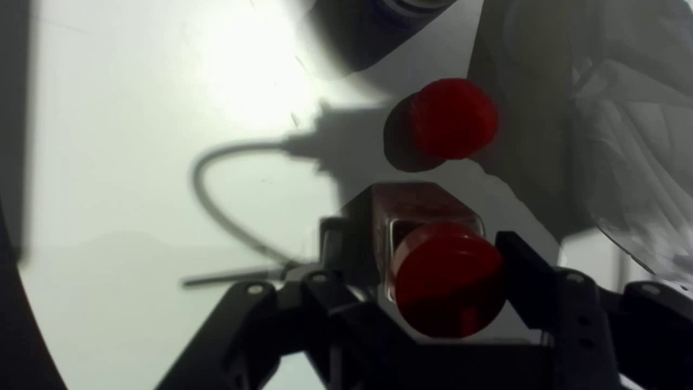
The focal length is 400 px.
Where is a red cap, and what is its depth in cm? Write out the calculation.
Location: (446, 261)
Endpoints: (395, 283), (502, 277)
Size in pixels = √((502 - 395)² + (283 - 277)²) = 107 px
True size ≈ 3.7 cm
Distance = focal length · true size / size in pixels = 400 · 3.7 / 107 = 13.8 cm
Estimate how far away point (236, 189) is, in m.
0.251
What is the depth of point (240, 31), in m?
0.228
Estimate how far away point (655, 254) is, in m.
0.220
